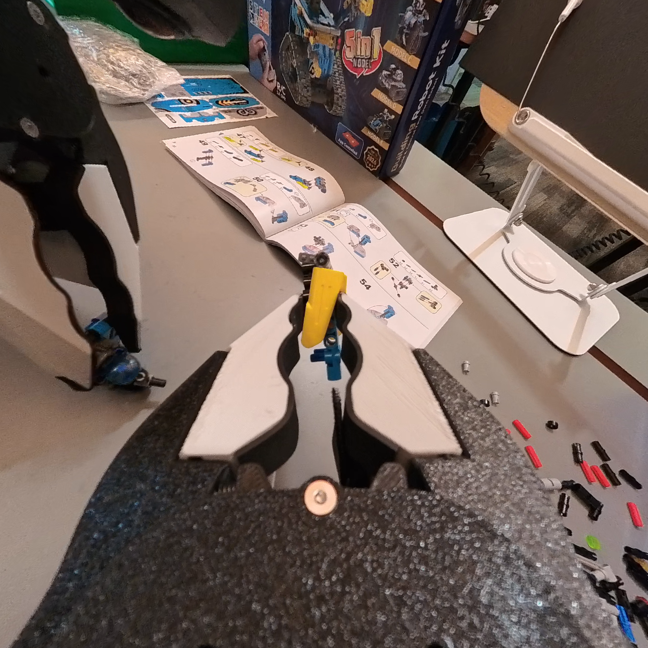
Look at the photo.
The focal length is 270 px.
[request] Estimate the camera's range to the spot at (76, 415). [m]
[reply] around 0.162 m
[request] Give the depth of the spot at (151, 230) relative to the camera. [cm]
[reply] around 24.7 cm
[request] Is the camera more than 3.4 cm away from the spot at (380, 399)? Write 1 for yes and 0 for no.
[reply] 1
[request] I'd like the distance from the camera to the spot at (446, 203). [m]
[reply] around 0.412 m
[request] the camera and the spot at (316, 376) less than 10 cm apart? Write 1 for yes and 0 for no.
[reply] 0
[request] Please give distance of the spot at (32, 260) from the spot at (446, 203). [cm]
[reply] around 45.6 cm
